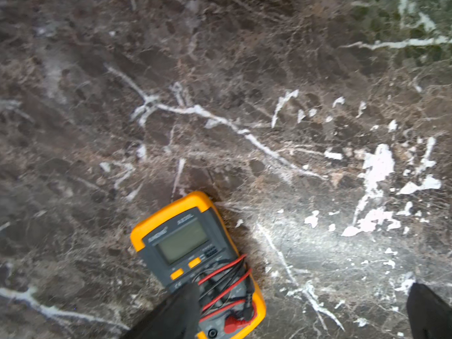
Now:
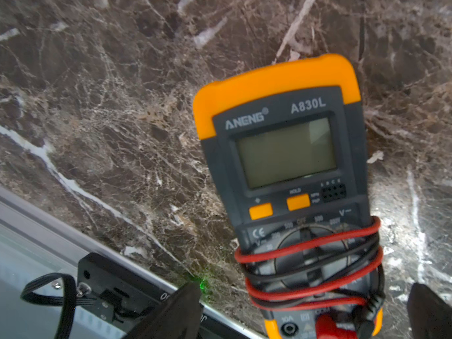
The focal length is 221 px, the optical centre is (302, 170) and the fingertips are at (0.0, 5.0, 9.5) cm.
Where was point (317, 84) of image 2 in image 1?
[187, 209]
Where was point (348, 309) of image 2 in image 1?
[241, 308]
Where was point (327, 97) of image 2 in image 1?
[193, 212]
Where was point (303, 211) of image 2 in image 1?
[198, 266]
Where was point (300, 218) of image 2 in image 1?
[197, 270]
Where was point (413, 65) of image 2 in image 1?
[237, 179]
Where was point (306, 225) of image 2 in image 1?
[202, 272]
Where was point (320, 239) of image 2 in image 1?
[210, 275]
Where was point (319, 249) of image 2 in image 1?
[212, 281]
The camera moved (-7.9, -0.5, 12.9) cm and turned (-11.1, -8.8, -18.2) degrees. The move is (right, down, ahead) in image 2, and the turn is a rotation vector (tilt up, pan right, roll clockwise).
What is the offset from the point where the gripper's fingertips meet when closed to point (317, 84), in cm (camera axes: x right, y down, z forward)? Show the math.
Same point in image 1: (187, 209)
Lens distortion: small
With the camera's turn undone = (187, 209) rotated by (11.1, 8.8, 18.2) degrees = (227, 135)
Parallax in x = 227 − 317 = -90 px
Pixels from centre = 227 − 302 = -75 px
Depth = (focal length × move right − pixels from centre × move ahead) ÷ parallax = (221 × (-7.9) − (-75) × 12.9) ÷ (-90) = (-1745.9 − (-967.5)) ÷ (-90) = -778.4 ÷ (-90) = 8.6 cm
Right of the camera ≈ 0.6 cm
Down from the camera ≈ -3.2 cm
From the fingertips = (right, down, depth) − fingertips = (0.6, -3.2, 8.6) − (0.0, 5.0, 9.5) = (0.6, -8.2, -0.9) cm
Is that point where the fingertips would close? no
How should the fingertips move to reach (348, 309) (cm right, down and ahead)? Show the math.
Same point in image 1: (241, 308)
Lens distortion: small
With the camera's turn undone = (241, 308) rotated by (11.1, 8.8, 18.2) degrees = (251, 234)
Parallax in x = 251 − 348 = -97 px
Pixels from centre = 251 − 302 = -51 px
Depth = (focal length × move right − pixels from centre × move ahead) ÷ parallax = (221 × (-7.9) − (-51) × 12.9) ÷ (-97) = (-1745.9 − (-657.9)) ÷ (-97) = -1088 ÷ (-97) = 11.2 cm
Right of the camera ≈ 2.3 cm
Down from the camera ≈ 6.6 cm
From the fingertips = (right, down, depth) − fingertips = (2.3, 6.6, 11.2) − (0.0, 5.0, 9.5) = (2.3, 1.6, 1.7) cm
Is that point where the fingertips would close? no
